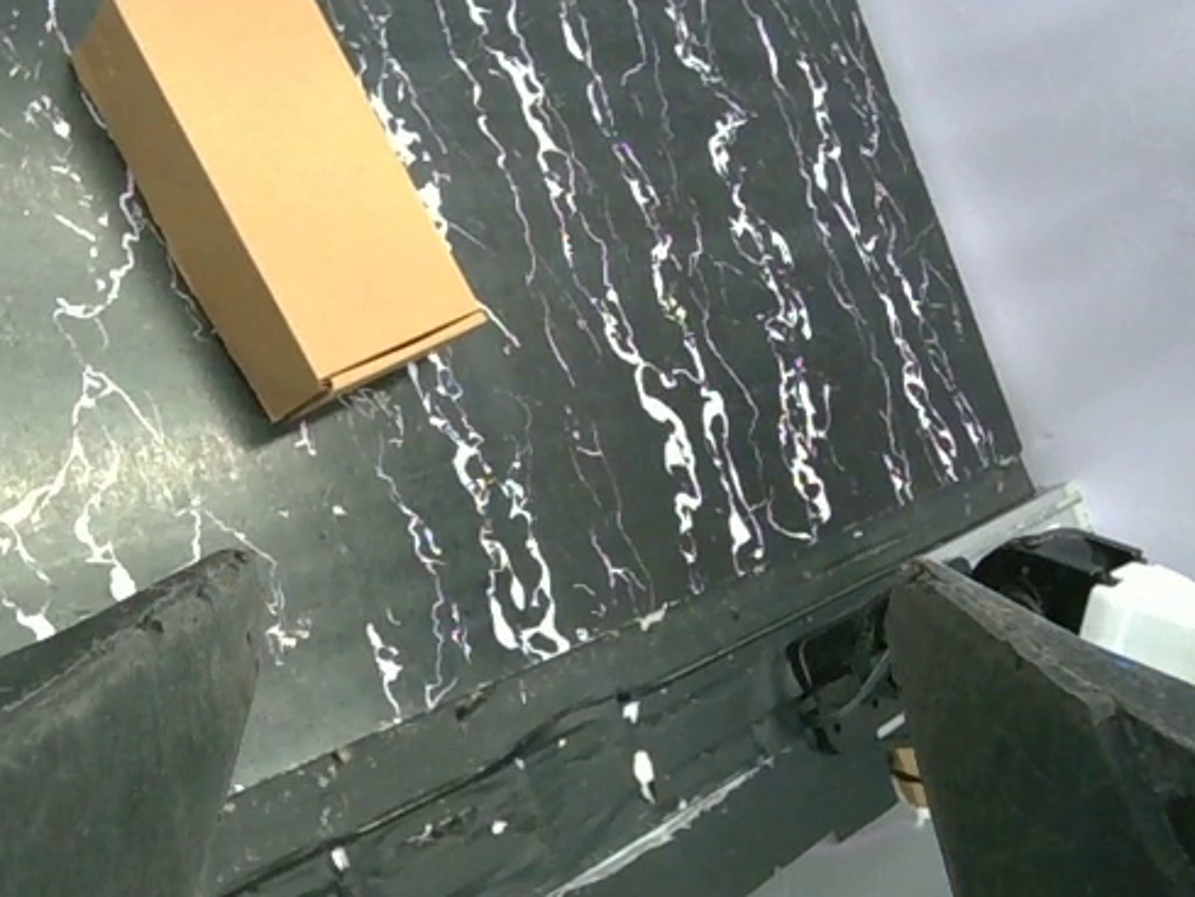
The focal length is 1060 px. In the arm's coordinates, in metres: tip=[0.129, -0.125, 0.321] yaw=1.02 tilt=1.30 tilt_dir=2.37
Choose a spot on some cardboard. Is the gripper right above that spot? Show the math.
Cardboard: at (216, 76)
Where the gripper would land: (47, 726)
Error right in the image ~ 0.010 m
Error up in the image ~ 0.255 m
Image right, in the arm's axes = (cos(yaw), sin(yaw)) = (cos(1.02), sin(1.02)) = (0.523, 0.852)
Image up, in the arm's axes = (-sin(yaw), cos(yaw)) = (-0.852, 0.523)
Move = error right * image right + error up * image up = 0.010 * (0.523, 0.852) + 0.255 * (-0.852, 0.523) = (-0.212, 0.142) m
New position = tip + move = (0.129, -0.125) + (-0.212, 0.142) = (-0.083, 0.017) m
Length of the move = sqrt((-0.212)**2 + 0.142**2) = 0.255 m
Lined up (within 0.02 m)? 0.255 >= 0.02, so no
